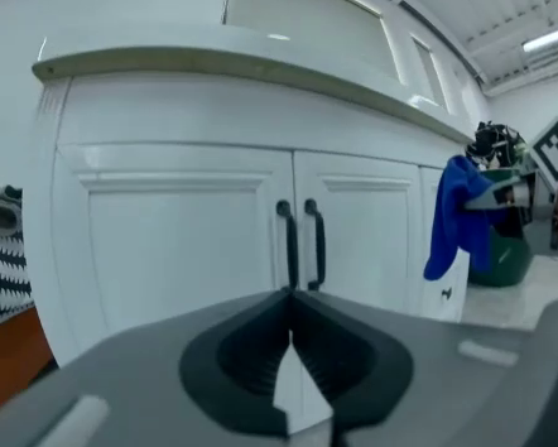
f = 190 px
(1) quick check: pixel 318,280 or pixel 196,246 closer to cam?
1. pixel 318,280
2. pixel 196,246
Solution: 2
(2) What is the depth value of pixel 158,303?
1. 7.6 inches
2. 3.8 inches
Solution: 1
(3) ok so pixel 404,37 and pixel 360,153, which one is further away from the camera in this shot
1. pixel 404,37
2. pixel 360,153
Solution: 1
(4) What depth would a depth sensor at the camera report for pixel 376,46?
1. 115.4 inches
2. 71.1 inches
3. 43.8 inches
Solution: 3
